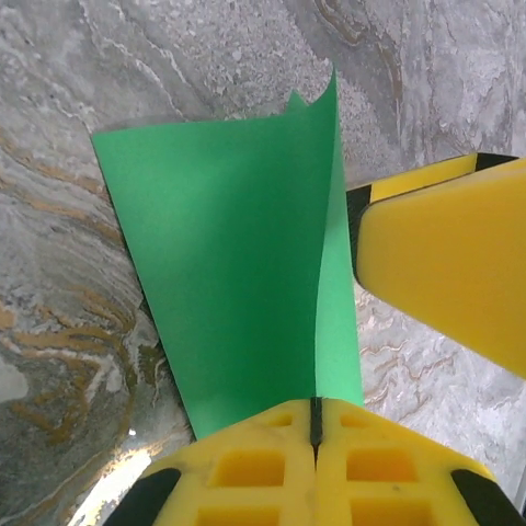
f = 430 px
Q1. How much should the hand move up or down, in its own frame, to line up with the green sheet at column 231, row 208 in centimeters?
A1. You need 3.6 cm up.

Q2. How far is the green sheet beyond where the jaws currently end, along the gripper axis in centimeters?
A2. 3.8 cm forward.

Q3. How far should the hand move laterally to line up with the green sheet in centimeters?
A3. That's 2.2 cm left.

